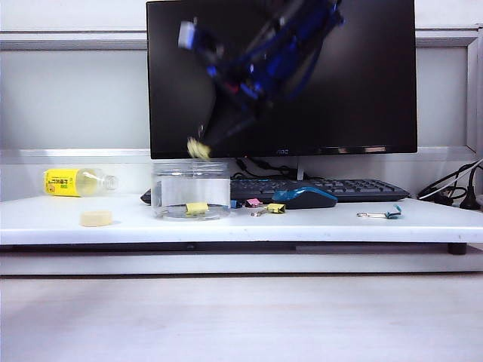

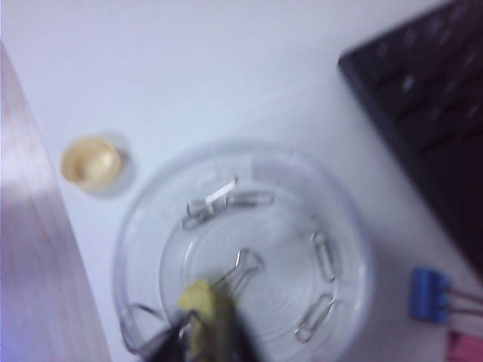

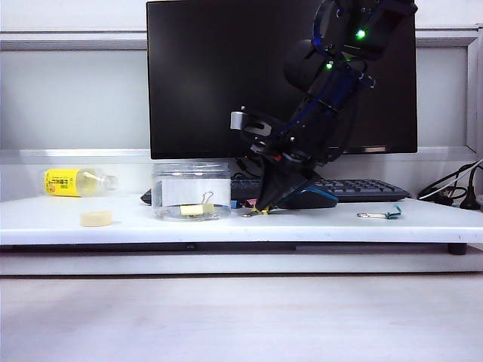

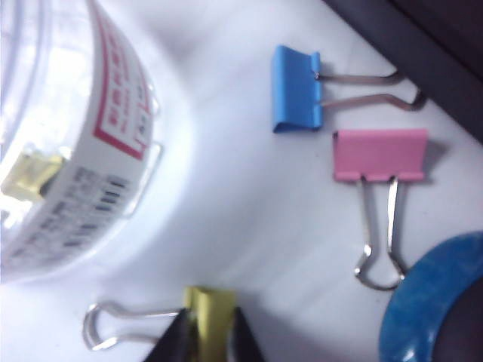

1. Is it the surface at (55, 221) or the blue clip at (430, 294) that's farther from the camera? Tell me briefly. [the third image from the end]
That's the surface at (55, 221).
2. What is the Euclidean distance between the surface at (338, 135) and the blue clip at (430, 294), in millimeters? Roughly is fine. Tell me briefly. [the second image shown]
About 103mm, straight-line.
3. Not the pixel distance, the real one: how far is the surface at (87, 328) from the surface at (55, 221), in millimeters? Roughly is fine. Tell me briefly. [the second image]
The distance is about 67mm.
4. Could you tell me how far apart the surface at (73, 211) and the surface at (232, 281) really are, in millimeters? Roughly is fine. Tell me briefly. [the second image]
They're about 105mm apart.
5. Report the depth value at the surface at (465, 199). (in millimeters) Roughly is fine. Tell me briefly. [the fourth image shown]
Roughly 106mm from the viewpoint.
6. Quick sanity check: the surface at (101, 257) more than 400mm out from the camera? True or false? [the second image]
false
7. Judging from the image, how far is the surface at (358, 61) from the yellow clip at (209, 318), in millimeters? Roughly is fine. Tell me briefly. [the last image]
Estimated: 92mm.
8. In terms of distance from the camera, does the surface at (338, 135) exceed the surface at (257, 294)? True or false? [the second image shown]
true
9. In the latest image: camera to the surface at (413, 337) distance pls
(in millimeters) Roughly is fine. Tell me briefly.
About 81mm from the camera.
